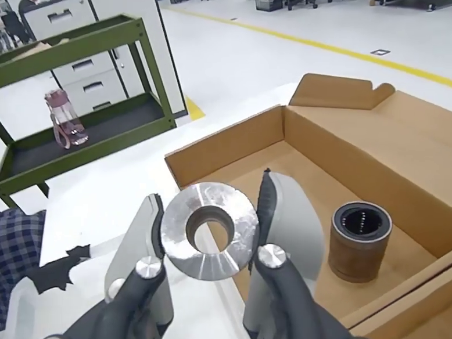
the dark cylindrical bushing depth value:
0.245 m
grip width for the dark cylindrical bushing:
0.050 m
